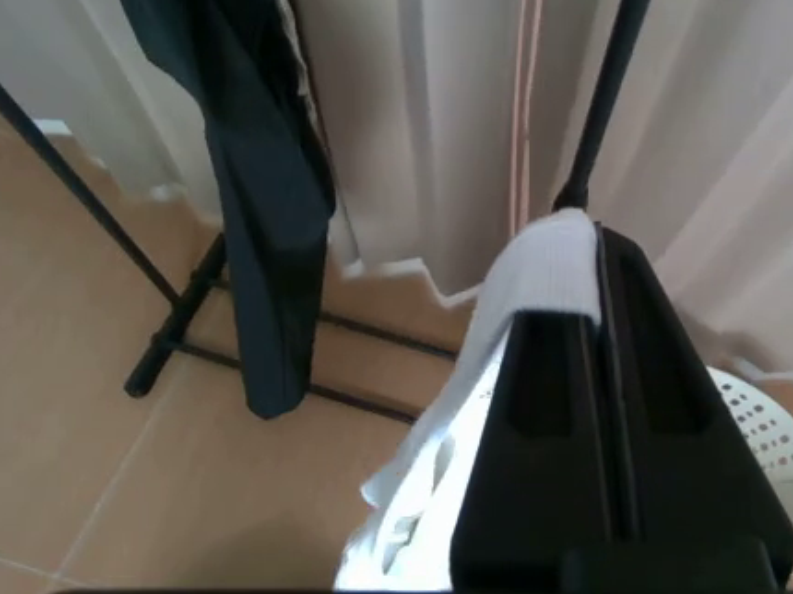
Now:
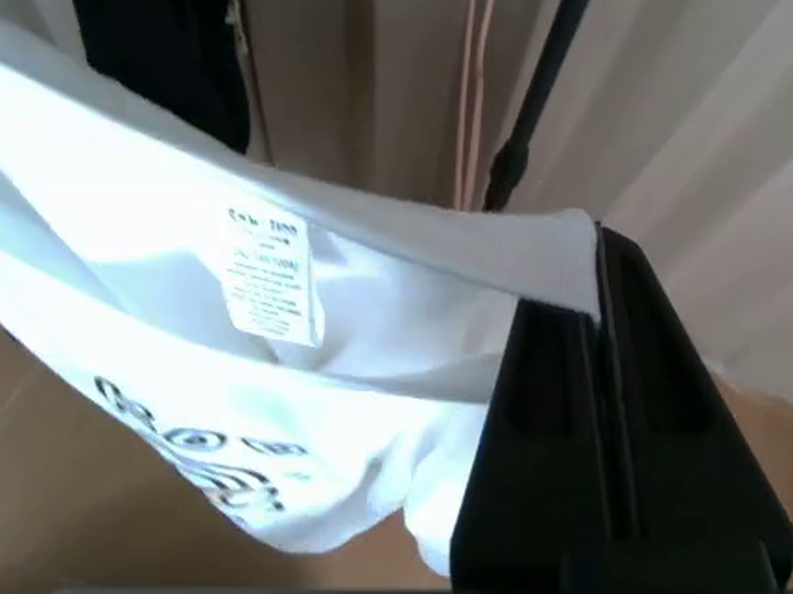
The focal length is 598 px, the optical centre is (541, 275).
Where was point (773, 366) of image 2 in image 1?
out of view
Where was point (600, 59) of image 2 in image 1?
[653, 89]
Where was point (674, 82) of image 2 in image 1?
[729, 103]
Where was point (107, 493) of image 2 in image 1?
[223, 535]
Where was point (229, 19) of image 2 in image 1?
[301, 91]
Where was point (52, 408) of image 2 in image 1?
[171, 457]
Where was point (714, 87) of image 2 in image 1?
[772, 104]
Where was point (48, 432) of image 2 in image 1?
[169, 480]
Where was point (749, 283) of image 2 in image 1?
out of view
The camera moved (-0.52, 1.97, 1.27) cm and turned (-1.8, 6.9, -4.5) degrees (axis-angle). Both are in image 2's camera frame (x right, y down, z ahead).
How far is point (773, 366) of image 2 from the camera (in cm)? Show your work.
Same point in image 1: out of view, so can't triangulate
Depth ≈ 136.0 cm
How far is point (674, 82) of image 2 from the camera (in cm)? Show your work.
Same point in image 1: (729, 103)
Lens distortion: small
Corrected for the turn = (729, 103) rotated by (1.8, -6.9, 4.5) degrees = (667, 100)
Parallax in y = 100 - 82 = 18 px
Pixels from centre = 100 - 275 = -175 px
Depth = (focal length * move down - pixels from centre * move ahead) / parallax = (598 * 1.97 - (-175) * 1.27) / 18 = (1178.06 - (-222.25)) / 18 = 1400.31 / 18 = 77.8 cm
